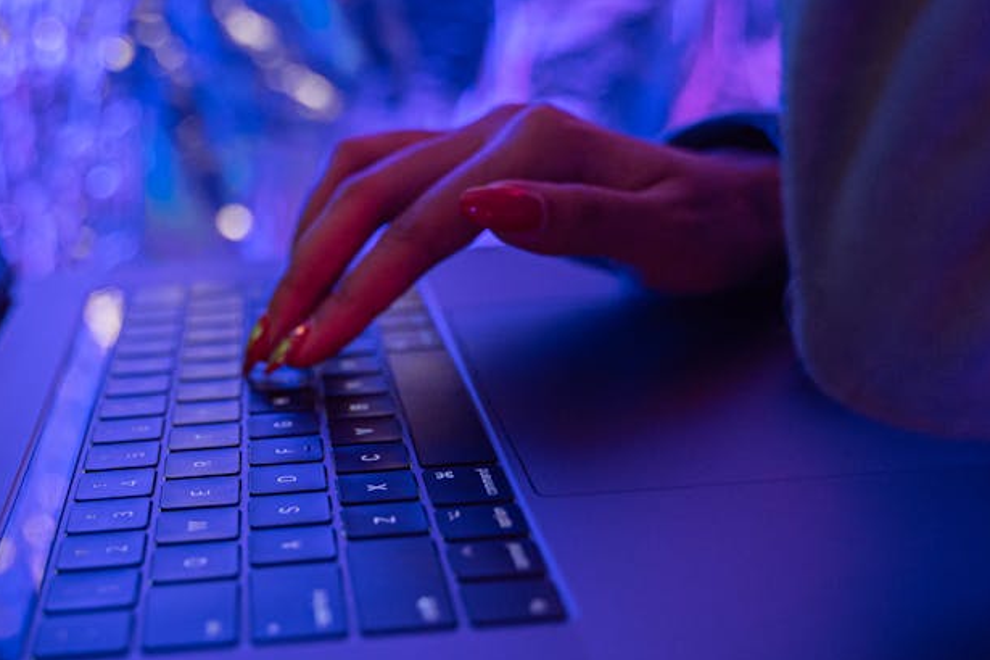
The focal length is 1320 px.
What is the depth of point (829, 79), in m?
0.231
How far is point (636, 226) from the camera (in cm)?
35.3
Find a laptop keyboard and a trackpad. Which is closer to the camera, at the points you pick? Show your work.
Laptop keyboard: at (282, 496), depth ≈ 29.3 cm
Trackpad: at (668, 400), depth ≈ 32.7 cm
Depths: 29.3 < 32.7
Closer to the camera: laptop keyboard
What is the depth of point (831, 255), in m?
0.231
